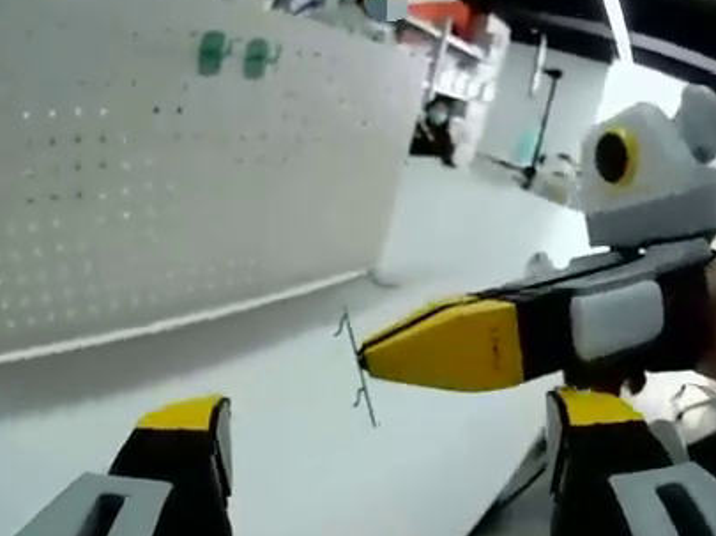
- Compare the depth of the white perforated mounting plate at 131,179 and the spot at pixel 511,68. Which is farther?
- The spot at pixel 511,68.
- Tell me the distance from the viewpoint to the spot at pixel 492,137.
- About 5178 mm.
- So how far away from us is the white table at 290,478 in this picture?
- About 293 mm.
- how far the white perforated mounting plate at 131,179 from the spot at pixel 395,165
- About 399 mm.
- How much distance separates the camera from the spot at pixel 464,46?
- About 3664 mm.
